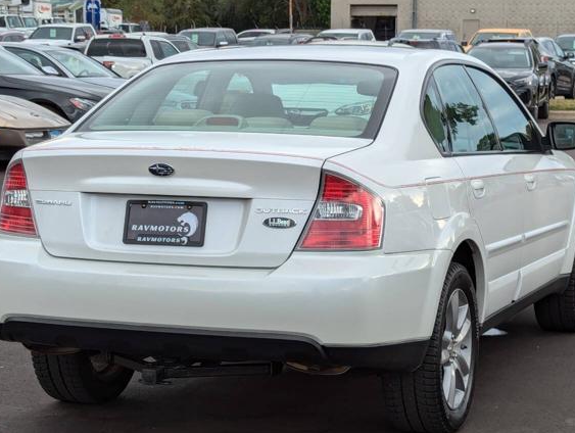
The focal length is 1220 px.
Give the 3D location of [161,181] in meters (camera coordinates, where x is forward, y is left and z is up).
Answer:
(4.66, 0.48, 0.13)

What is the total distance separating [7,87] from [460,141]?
1234 cm

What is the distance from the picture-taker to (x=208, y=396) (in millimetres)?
5880

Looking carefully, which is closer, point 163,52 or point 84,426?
point 84,426

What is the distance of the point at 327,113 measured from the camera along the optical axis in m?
5.26

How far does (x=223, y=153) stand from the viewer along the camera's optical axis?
4.62 meters

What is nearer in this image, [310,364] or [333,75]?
[310,364]

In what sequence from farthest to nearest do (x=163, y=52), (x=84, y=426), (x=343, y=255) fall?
(x=163, y=52)
(x=84, y=426)
(x=343, y=255)

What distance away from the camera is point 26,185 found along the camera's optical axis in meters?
4.94

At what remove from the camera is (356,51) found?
5822 millimetres

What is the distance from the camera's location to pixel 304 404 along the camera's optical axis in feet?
18.8

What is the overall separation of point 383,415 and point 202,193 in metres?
1.57

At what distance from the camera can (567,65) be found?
32540 millimetres

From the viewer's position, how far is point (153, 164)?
15.3ft

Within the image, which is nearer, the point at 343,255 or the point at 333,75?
the point at 343,255

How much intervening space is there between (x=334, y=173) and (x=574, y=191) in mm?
2870

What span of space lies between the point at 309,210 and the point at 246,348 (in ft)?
1.85

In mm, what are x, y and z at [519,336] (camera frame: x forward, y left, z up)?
(7232, -1372, -710)

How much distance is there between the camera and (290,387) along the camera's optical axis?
6.05 metres

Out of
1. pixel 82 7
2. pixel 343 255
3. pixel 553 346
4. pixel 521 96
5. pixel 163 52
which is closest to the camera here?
pixel 343 255

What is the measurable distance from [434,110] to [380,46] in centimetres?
74

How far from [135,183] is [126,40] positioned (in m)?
24.9

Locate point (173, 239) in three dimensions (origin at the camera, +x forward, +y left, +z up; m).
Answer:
(4.65, 0.44, -0.09)
